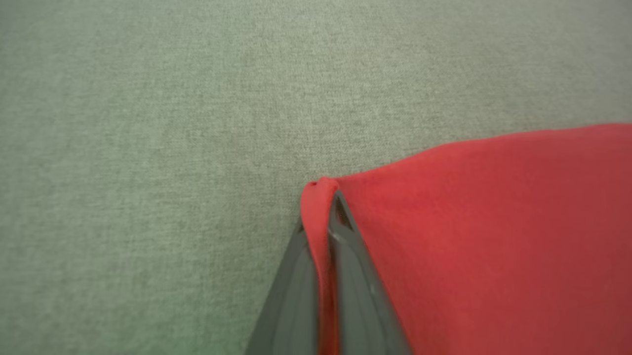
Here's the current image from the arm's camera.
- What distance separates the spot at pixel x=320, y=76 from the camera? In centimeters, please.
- It's 11.8 cm away.
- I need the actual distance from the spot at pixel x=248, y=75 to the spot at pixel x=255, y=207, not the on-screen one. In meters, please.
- About 0.068 m.
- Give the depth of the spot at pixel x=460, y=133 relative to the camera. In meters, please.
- Maybe 0.111 m.
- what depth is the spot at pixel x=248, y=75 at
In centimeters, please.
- Approximately 11.5 cm.
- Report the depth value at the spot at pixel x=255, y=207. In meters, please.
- 0.090 m or so.
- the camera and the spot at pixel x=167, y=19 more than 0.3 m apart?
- No.
